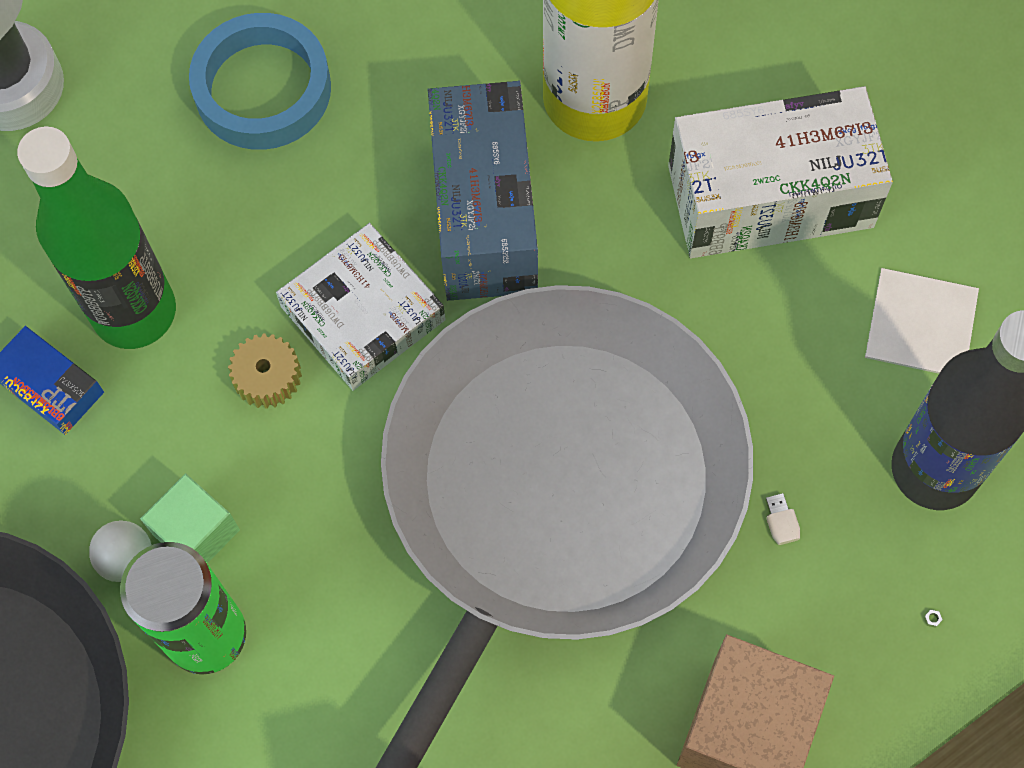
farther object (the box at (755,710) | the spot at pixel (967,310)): The spot at pixel (967,310).
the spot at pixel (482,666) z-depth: 1110mm.
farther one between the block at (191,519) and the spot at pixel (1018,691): The spot at pixel (1018,691).
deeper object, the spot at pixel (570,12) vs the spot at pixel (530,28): The spot at pixel (530,28).
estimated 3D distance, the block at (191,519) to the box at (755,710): 375mm.
